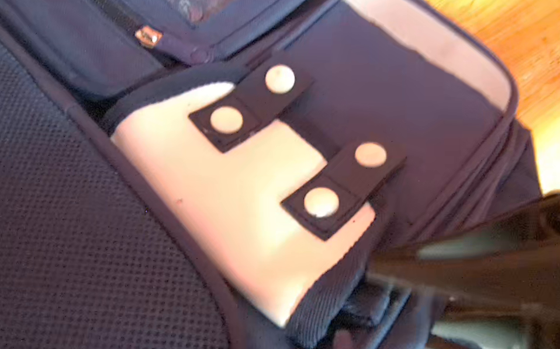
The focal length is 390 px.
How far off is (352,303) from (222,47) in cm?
14.9

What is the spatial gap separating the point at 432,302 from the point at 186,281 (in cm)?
8.5

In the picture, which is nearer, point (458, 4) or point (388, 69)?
point (388, 69)

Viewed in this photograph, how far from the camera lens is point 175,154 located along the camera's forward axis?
16.9 centimetres

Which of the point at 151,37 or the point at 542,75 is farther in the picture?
the point at 542,75

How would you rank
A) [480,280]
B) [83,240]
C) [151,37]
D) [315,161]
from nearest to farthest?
1. [480,280]
2. [83,240]
3. [315,161]
4. [151,37]

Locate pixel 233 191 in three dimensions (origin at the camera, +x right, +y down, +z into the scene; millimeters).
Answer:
(-17, 6, 158)

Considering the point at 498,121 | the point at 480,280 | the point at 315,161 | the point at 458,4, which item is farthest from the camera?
the point at 458,4

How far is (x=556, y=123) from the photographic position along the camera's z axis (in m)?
0.337

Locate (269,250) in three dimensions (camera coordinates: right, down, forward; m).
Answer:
(-0.002, 0.024, 0.142)

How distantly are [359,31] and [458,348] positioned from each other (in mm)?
169

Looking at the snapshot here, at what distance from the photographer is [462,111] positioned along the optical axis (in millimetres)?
198

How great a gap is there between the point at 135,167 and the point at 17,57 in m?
0.075

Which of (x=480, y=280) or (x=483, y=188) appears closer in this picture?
(x=480, y=280)

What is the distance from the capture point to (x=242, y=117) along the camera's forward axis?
181 mm

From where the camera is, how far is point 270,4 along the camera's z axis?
23.3cm

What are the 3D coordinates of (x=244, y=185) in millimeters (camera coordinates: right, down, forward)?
(-13, 4, 161)

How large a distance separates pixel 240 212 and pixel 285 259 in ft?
0.086

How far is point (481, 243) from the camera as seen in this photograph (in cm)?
13.2

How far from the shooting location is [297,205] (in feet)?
0.508

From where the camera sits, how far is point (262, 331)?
0.424 feet

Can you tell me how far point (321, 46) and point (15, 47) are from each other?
14.1 cm

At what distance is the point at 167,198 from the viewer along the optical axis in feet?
0.517
